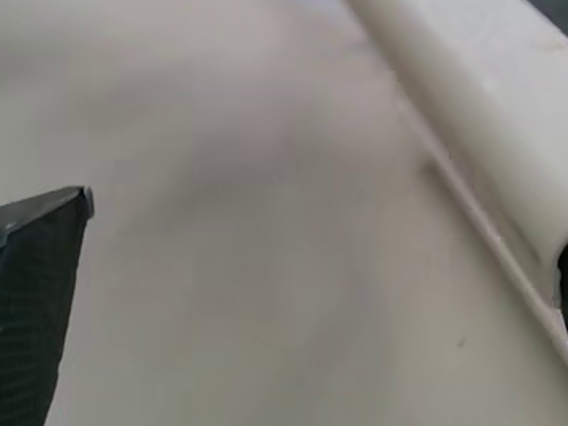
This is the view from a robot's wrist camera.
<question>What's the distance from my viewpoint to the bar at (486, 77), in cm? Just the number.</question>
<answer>9.5</answer>
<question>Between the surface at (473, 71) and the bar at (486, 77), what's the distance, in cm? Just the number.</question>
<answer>0.3</answer>
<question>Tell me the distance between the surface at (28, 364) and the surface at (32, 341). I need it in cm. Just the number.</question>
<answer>0.3</answer>
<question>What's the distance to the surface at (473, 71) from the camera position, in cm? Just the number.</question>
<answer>9.7</answer>
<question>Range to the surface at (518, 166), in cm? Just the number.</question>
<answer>8.6</answer>
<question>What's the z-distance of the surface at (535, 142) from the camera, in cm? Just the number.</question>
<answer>8.5</answer>
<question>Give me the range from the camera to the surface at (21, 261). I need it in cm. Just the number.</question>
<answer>7.5</answer>
